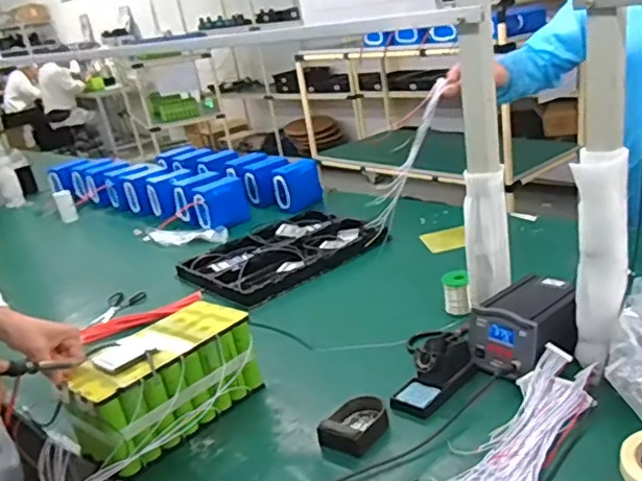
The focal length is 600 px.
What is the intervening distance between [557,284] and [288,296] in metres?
0.586

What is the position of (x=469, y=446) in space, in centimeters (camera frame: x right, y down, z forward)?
(19.9, 27.7, 78.2)

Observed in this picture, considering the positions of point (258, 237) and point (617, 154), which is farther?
point (258, 237)

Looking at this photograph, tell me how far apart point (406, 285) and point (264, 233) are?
18.96 inches

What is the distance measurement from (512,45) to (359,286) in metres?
1.065

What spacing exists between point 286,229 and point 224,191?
25.2 cm

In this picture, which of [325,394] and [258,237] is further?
[258,237]

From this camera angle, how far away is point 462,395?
2.930 ft

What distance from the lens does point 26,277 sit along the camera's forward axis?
223.1cm

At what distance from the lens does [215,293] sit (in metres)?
1.422

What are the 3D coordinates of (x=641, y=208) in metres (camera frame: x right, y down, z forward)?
(0.743, -0.076, 1.320)

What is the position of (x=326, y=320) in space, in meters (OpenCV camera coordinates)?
(0.012, 0.164, 1.224)

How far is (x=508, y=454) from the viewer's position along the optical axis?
734 millimetres

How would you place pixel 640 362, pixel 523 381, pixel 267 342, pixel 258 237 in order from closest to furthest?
pixel 640 362
pixel 523 381
pixel 267 342
pixel 258 237

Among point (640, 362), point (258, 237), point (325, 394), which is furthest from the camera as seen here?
point (258, 237)

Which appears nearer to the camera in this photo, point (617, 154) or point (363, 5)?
point (617, 154)

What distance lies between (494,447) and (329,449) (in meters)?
0.233

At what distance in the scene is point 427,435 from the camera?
83.0 cm

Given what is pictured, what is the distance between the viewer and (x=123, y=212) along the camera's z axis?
2.087 meters

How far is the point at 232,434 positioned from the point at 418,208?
92.6cm

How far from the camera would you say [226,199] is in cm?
177.4

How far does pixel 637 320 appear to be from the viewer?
0.801 meters

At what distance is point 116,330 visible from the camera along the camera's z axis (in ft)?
4.278
